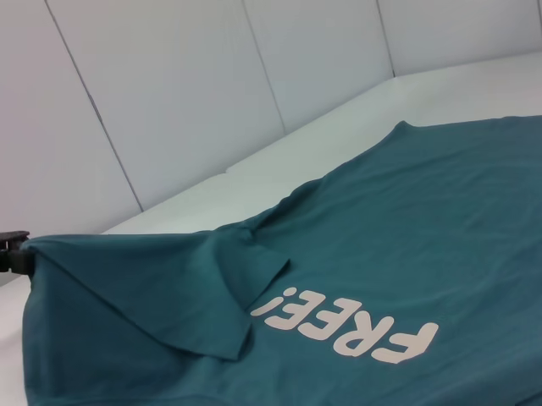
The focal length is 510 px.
Point to the shirt, then give the depth in inches. Return JSON. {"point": [423, 211], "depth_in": 22.3}
How far from the point at 148,99 is the point at 323,64 in inches? Return JSON. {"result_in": 18.1}
From this vantage point, how far off is the point at 152,378 in inches? Return JSON. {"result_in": 16.6}
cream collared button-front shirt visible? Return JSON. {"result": false}
